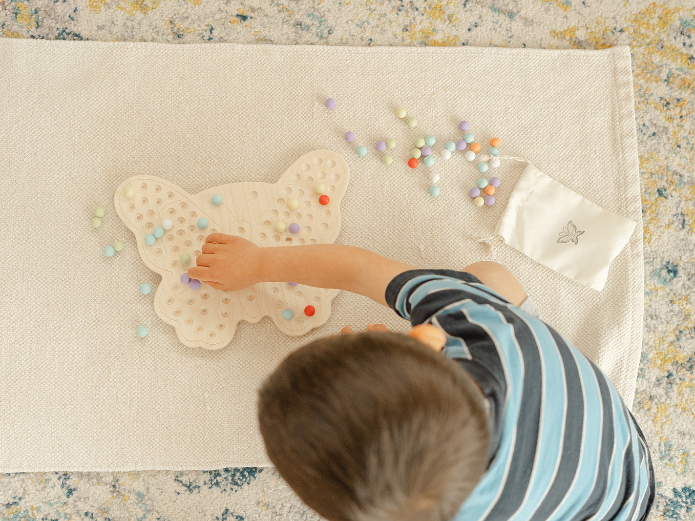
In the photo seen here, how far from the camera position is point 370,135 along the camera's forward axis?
0.82 m

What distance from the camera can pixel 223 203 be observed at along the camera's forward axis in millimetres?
776

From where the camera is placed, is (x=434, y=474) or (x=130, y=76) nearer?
(x=434, y=474)

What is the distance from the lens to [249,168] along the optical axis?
2.61 feet

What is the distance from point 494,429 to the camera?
0.47 meters

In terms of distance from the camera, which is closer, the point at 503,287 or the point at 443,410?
the point at 443,410

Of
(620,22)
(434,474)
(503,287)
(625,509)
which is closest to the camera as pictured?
(434,474)

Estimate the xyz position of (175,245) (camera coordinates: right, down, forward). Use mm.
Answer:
(-261, -22, 770)

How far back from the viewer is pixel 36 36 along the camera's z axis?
0.81 m

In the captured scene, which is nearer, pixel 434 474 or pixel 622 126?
pixel 434 474

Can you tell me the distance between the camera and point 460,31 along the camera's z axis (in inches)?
33.9

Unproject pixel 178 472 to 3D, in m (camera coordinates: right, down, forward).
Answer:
(-0.26, 0.33, 0.79)

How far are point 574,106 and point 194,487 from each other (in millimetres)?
863

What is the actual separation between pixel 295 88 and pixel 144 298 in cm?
41

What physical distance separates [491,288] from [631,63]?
50 centimetres

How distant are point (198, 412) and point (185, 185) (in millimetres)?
348

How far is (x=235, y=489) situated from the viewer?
2.61ft

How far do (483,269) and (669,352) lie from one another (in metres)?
0.37

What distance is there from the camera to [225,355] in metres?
0.78

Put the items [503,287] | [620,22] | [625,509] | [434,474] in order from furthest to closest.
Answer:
1. [620,22]
2. [503,287]
3. [625,509]
4. [434,474]

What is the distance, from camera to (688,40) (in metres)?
0.88

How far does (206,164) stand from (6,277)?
1.13 ft

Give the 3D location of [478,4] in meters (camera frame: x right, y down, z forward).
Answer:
(0.22, -0.43, 0.86)
